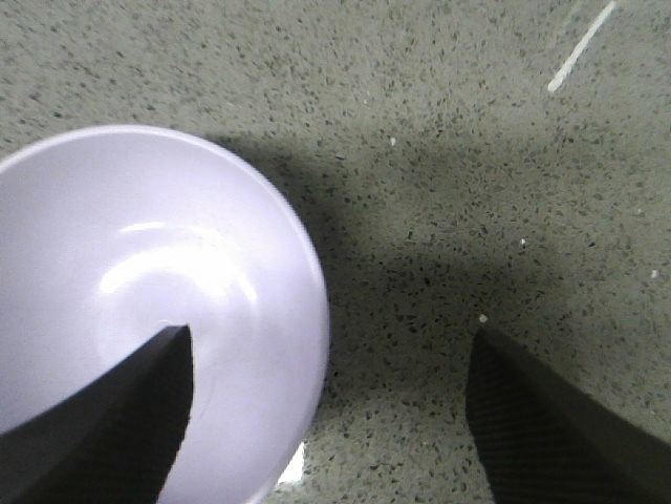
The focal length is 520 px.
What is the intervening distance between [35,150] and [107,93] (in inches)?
2.80

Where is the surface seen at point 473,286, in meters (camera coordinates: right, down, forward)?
(0.058, 0.021, 0.219)

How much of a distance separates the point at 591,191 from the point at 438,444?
12.5cm

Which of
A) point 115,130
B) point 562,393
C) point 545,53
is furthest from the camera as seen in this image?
point 545,53

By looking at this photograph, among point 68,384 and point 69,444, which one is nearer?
point 69,444

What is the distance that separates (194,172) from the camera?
190 millimetres

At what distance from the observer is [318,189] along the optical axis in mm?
227

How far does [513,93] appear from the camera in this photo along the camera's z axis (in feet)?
0.773

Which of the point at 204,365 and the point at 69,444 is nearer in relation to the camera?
the point at 69,444

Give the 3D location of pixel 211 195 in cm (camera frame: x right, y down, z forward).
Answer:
(-4.7, -1.5, 19.8)

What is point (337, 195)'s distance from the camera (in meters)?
0.227

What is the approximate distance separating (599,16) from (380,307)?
0.170 meters

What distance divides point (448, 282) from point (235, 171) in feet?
0.331

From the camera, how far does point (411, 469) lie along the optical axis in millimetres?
205

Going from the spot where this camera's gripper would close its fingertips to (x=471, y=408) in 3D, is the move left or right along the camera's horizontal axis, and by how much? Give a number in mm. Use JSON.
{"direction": "right", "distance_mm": 32}

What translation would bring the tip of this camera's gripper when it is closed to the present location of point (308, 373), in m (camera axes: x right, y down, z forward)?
(-0.008, 0.013, 0.040)

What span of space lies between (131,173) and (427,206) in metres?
0.120

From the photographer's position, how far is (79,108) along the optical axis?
23.5 centimetres

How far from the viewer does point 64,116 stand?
0.235 meters

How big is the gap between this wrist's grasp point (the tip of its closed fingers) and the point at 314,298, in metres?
0.045

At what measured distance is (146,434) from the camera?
0.093m

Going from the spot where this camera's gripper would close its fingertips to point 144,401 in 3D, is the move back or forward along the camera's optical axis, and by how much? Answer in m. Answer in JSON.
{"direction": "back", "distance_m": 0.029}

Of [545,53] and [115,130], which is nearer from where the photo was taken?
[115,130]

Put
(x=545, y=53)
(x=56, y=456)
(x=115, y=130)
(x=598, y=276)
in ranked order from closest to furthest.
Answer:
(x=56, y=456)
(x=115, y=130)
(x=598, y=276)
(x=545, y=53)

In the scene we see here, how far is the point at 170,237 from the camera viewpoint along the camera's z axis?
212 mm

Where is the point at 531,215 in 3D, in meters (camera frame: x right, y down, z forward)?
(0.084, -0.008, 0.224)
